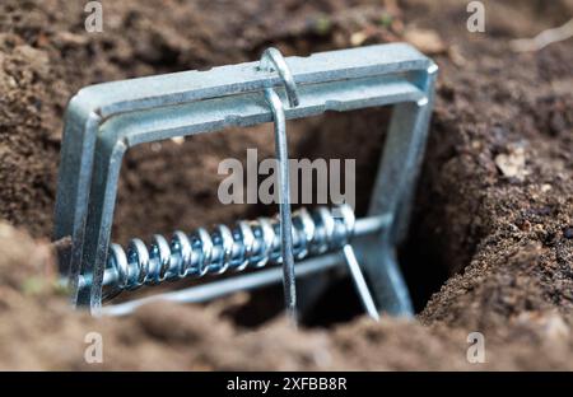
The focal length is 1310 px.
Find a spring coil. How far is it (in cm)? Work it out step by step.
Position in the image: (226, 248)
Endpoints: (106, 271), (353, 223)
Size in pixels = √((353 − 106)² + (271 − 223)²) = 252 px
True size ≈ 5.8 cm
Distance from the camera = focal length × true size ÷ size in pixels = 1310 × 5.8 ÷ 252 = 30.2 cm
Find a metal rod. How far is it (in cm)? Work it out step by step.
Position in the image: (227, 286)
Endpoints: (99, 314), (341, 258)
Size in pixels = √((341 − 99)² + (314 − 258)²) = 248 px
True size ≈ 6.6 cm
Distance from the camera = focal length × true size ÷ size in pixels = 1310 × 6.6 ÷ 248 = 34.9 cm
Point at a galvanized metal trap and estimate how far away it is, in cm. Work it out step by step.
Position in the image: (260, 238)
Endpoints: (57, 215), (424, 143)
Size in pixels = √((424 − 57)² + (215 − 143)²) = 374 px
True size ≈ 8.3 cm
Distance from the camera = focal length × true size ÷ size in pixels = 1310 × 8.3 ÷ 374 = 29.1 cm
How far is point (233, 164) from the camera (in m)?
0.36
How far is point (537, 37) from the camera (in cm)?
38.3
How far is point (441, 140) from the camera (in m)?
0.33
